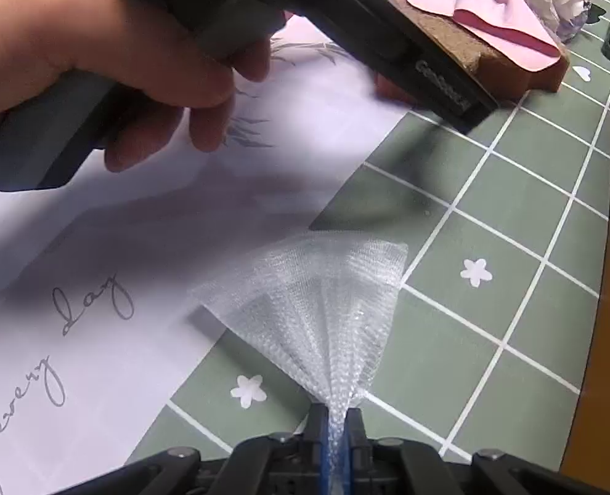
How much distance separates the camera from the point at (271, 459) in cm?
Approximately 8.6 cm
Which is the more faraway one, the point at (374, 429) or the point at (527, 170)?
The point at (527, 170)
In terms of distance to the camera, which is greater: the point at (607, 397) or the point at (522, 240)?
The point at (522, 240)
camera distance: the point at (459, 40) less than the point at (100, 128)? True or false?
False
